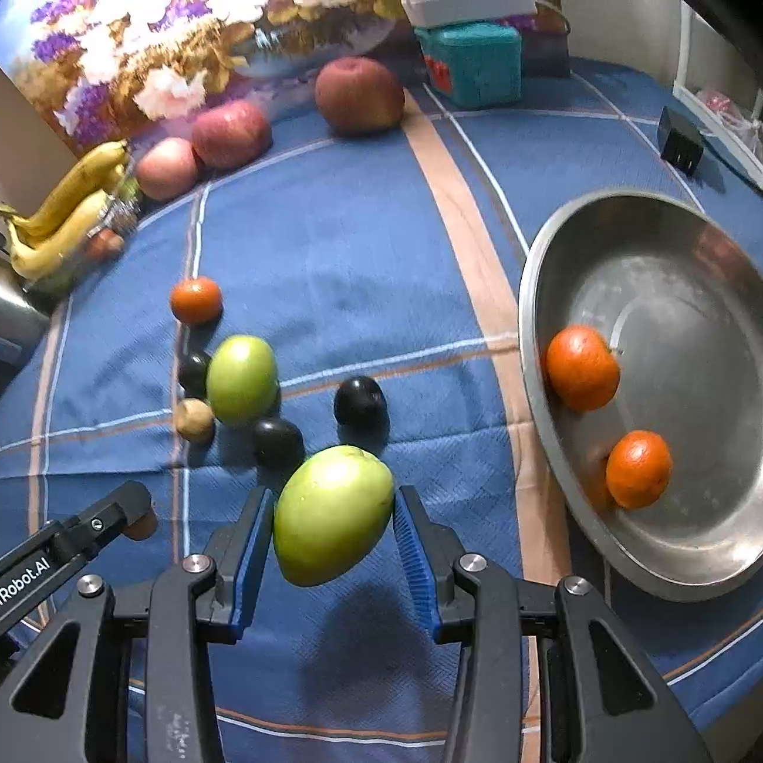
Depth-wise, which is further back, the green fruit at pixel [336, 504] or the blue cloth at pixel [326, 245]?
blue cloth
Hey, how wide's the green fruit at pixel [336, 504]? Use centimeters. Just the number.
3.5
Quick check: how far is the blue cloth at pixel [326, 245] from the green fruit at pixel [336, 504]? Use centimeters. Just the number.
18.1
